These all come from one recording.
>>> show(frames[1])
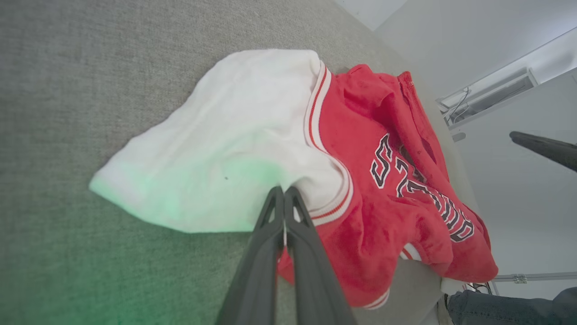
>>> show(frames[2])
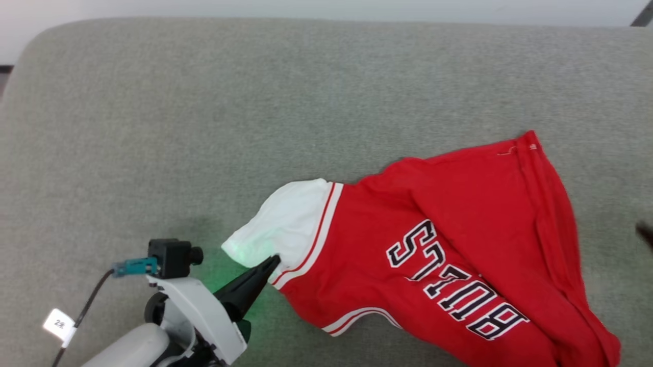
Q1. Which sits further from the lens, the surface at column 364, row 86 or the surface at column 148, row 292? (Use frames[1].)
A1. Looks like the surface at column 364, row 86.

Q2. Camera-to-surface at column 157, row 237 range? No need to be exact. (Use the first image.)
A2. Roughly 0.09 meters.

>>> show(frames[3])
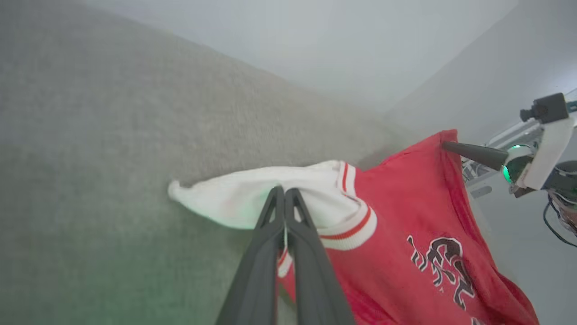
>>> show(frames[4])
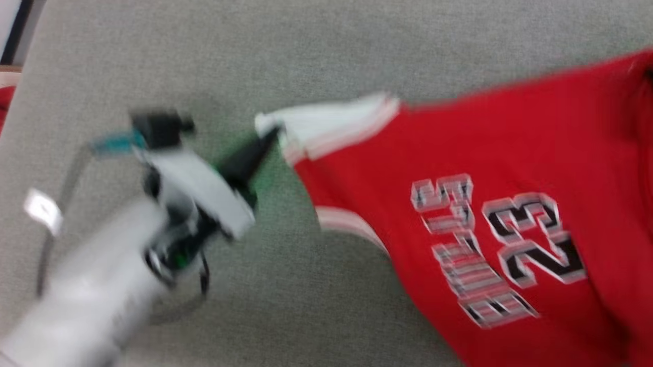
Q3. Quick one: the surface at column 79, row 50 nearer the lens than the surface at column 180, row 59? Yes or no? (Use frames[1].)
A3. Yes

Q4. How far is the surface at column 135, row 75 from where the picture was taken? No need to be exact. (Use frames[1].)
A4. 0.10 meters or so.

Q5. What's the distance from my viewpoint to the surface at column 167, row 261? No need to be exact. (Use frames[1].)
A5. It's roughly 0.09 meters from the lens.

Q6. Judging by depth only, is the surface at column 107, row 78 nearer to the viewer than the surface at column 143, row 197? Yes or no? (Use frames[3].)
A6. No

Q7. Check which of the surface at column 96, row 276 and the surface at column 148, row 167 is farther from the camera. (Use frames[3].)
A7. It's the surface at column 148, row 167.

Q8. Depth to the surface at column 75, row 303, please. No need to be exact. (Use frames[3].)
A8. Approximately 0.09 meters.

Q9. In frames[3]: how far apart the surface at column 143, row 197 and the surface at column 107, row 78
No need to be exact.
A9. Straight line: 0.10 meters.

